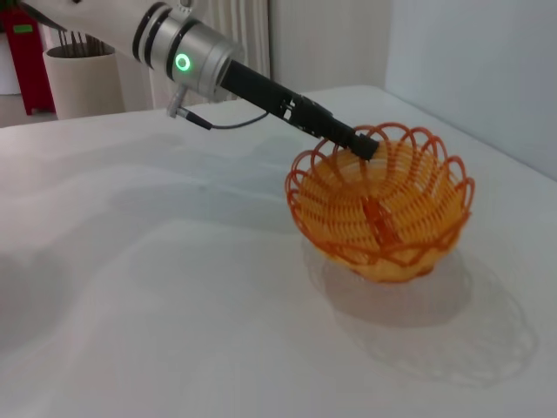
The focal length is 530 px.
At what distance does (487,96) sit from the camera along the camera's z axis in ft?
2.138

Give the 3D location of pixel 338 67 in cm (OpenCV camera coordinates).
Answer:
(14.8, -38.9, 144.4)

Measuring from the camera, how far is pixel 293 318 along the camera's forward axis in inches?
15.02

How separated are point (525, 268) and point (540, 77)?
0.249 metres

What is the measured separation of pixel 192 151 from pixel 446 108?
35.2cm

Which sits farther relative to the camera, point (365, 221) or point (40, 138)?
point (40, 138)

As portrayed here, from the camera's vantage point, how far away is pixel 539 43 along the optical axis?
22.28 inches

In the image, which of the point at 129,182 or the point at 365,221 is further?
the point at 129,182

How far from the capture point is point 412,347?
1.161 ft

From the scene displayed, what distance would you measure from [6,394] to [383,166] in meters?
0.328

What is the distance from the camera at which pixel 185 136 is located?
71.0 cm

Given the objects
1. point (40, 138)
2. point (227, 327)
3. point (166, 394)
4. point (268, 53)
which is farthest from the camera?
point (268, 53)

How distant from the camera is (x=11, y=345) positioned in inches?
14.29

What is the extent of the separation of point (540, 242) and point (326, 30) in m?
1.134

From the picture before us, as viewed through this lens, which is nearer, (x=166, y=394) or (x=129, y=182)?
(x=166, y=394)

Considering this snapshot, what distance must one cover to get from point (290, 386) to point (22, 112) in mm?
2818

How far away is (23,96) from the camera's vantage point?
270.8cm

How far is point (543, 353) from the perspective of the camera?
0.348m

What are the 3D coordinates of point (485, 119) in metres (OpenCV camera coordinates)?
(0.251, -0.113, 0.664)

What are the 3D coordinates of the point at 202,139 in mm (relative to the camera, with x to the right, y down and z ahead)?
(-108, -93, 696)

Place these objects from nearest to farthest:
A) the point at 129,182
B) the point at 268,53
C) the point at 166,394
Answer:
1. the point at 166,394
2. the point at 129,182
3. the point at 268,53

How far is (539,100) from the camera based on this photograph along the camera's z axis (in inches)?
22.81

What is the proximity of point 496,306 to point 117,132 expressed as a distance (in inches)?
21.25
